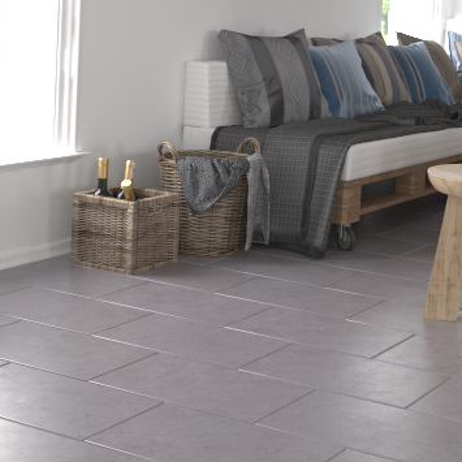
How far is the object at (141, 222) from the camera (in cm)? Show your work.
Edge pixels: (143, 187), (143, 268)
Actual span ≈ 29.1 cm
Span in the image = 268 - 187 = 81 px
Focal length ≈ 1150 px
Distance = focal length × actual span / span in the image = 1150 × 29.1 / 81 = 413.1 cm
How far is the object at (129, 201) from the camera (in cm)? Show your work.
Edge pixels: (127, 159), (127, 268)
Actual span ≈ 40.1 cm
Span in the image = 268 - 159 = 109 px
Distance = focal length × actual span / span in the image = 1150 × 40.1 / 109 = 423.1 cm
